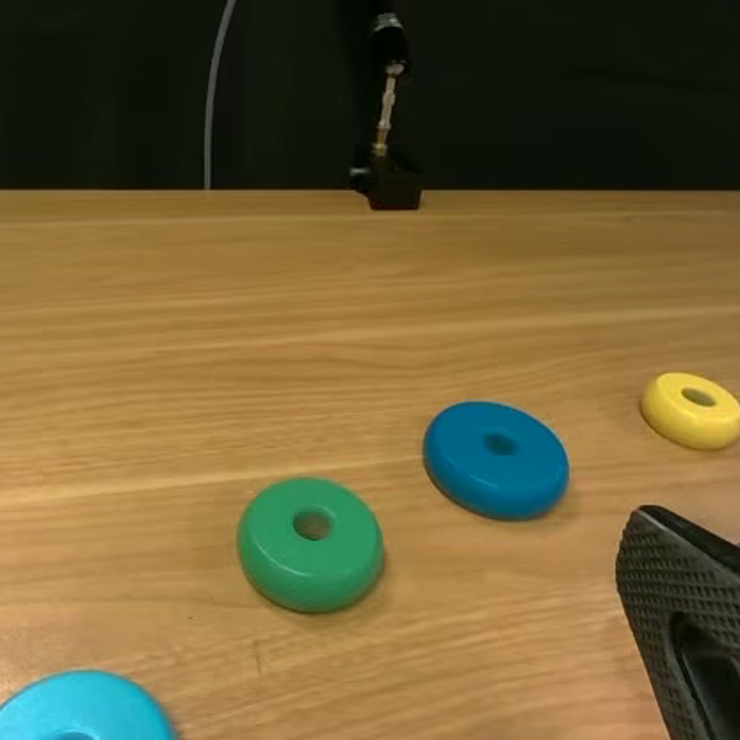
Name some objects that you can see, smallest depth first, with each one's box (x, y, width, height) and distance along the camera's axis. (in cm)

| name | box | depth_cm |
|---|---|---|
| green ring | [238, 479, 146, 133] | 26.4 |
| blue ring | [423, 402, 146, 117] | 31.6 |

